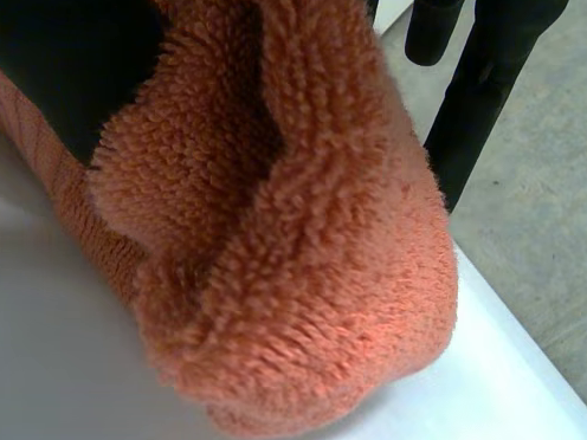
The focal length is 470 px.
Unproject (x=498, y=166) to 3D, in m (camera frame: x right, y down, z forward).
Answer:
(0.300, -0.079, 0.685)

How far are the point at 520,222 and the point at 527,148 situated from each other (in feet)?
0.358

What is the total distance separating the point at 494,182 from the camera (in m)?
0.683

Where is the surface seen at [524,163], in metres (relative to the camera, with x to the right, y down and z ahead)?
(0.328, -0.080, 0.664)

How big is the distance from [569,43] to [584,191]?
221mm

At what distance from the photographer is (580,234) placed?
0.601 metres

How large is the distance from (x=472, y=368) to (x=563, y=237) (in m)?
0.388

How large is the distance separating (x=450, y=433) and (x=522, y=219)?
1.648 feet

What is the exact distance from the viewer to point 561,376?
0.566 metres

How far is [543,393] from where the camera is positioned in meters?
0.422

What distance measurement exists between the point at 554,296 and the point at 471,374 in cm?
37.2

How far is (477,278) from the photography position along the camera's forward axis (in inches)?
24.45

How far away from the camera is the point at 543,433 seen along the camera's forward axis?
1.088 feet

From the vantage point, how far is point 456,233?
2.299 ft

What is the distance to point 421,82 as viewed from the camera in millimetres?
796

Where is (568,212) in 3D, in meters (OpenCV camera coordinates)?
(0.361, -0.010, 0.615)

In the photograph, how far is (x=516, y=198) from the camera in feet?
2.165
